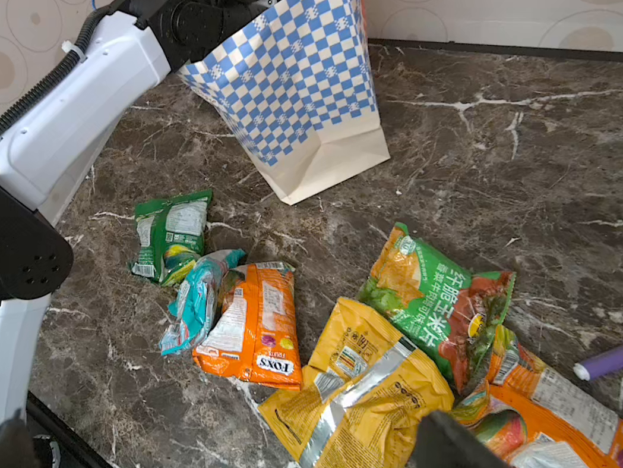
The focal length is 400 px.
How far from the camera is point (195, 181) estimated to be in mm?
652

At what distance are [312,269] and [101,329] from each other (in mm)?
337

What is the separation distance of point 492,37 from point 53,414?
2.743 feet

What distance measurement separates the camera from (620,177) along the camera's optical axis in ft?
1.755

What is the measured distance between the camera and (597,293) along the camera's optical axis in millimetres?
491

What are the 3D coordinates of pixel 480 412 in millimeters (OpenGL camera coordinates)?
(151, -156, -432)

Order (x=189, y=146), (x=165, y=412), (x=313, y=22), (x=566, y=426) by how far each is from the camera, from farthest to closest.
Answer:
(x=189, y=146), (x=165, y=412), (x=566, y=426), (x=313, y=22)

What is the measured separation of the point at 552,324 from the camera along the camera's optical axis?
48.5cm

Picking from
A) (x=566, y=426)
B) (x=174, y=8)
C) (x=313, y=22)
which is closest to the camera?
(x=174, y=8)

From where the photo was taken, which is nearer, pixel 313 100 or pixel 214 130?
pixel 313 100

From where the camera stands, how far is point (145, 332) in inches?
22.02

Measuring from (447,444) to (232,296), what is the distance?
40.7 centimetres

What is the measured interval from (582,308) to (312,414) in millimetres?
297

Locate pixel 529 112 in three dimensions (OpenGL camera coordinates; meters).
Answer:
(0.273, 0.150, -0.589)

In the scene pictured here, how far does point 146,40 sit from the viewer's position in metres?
0.314

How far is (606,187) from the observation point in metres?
0.532

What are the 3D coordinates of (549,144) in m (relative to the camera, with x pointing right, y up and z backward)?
(0.283, 0.106, -0.566)

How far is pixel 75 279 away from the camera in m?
0.619

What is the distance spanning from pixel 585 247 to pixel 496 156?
13.5 cm

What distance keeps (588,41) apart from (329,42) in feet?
1.389

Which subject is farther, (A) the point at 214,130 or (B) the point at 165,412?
(A) the point at 214,130

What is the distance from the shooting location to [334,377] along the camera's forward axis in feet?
1.500

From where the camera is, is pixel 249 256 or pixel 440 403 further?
pixel 249 256
